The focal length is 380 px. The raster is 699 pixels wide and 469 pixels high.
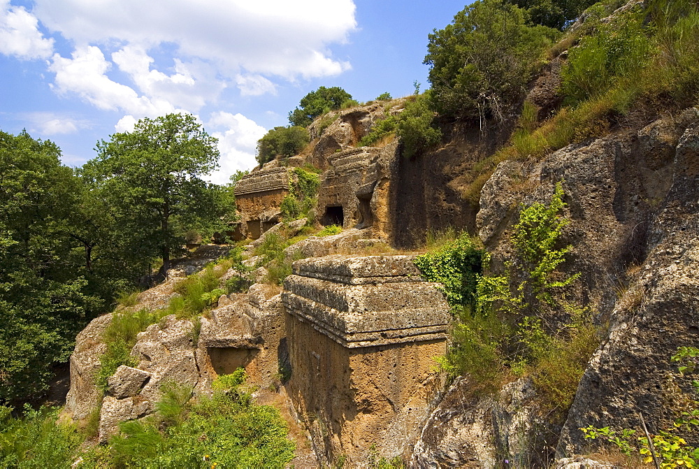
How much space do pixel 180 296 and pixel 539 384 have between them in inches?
391

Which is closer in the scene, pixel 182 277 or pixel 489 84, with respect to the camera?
pixel 489 84

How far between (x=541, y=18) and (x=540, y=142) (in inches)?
538

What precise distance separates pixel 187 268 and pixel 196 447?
10.6 m

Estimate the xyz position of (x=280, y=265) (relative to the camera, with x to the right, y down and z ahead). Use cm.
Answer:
(-170, 76, 947)

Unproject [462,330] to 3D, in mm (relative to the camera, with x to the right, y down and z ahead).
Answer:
(1255, 1065, 4258)

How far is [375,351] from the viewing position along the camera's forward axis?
4.37 m

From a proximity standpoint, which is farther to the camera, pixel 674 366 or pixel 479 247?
pixel 479 247

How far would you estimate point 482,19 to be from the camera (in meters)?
7.89

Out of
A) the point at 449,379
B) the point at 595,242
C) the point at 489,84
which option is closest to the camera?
the point at 595,242

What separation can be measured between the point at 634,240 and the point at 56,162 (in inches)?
638

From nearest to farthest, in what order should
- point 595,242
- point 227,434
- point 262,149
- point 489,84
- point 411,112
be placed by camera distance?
1. point 595,242
2. point 227,434
3. point 489,84
4. point 411,112
5. point 262,149

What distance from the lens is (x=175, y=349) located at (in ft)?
27.7

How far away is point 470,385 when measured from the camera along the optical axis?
382 centimetres

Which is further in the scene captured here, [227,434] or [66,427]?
[66,427]

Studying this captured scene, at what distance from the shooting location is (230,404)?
6.55 m

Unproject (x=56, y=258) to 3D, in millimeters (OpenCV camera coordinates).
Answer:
(-9592, 777, 12523)

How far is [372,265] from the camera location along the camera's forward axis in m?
4.62

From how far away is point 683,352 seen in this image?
6.15 feet

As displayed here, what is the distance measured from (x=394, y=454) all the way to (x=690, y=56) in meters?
4.82

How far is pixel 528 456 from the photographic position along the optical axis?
290 centimetres

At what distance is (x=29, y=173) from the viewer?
38.6 ft

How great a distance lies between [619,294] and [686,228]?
707mm
